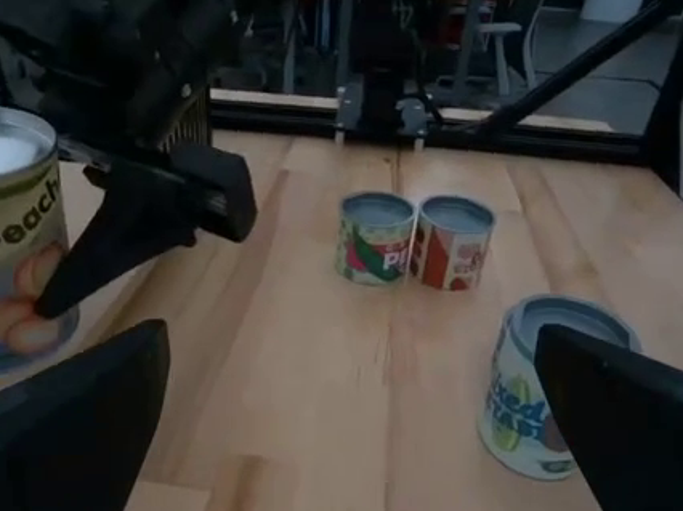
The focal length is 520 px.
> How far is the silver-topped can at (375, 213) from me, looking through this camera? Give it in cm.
44.1 cm
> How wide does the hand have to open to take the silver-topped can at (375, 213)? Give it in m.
0.057 m
